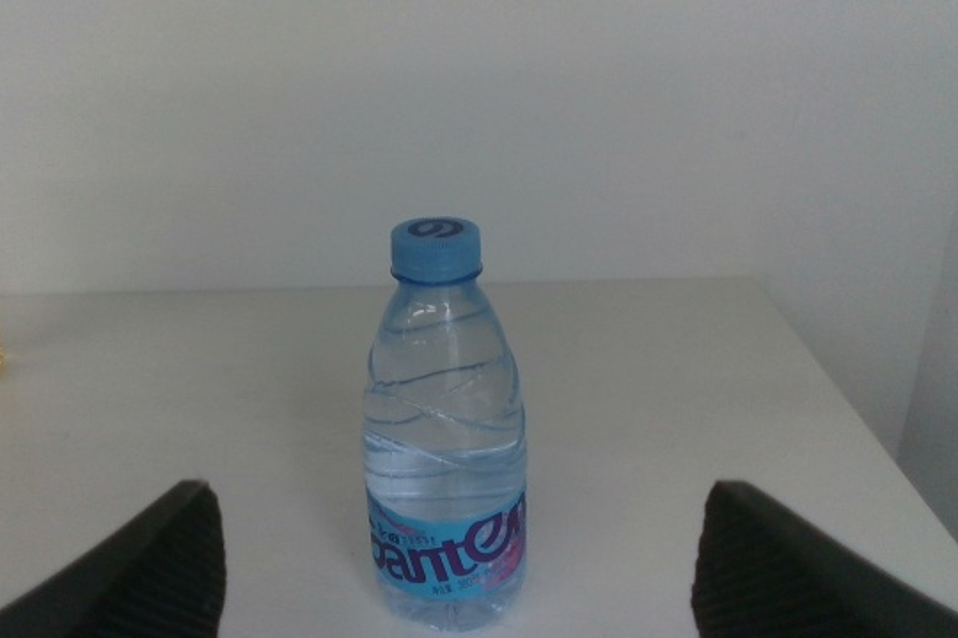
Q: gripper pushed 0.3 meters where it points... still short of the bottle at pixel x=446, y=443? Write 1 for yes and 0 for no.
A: 0
